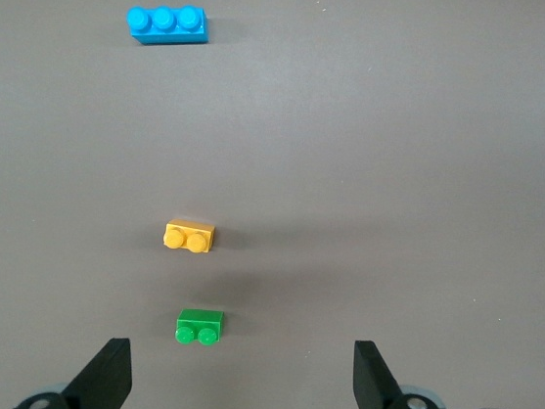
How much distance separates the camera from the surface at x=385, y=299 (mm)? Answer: about 585 mm
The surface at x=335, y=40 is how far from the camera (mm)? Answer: about 523 mm
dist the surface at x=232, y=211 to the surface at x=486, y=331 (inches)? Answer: about 17.4 in
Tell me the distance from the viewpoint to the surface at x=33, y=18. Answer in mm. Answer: about 512 mm
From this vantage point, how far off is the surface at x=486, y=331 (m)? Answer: about 0.596 m
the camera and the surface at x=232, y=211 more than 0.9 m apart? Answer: no
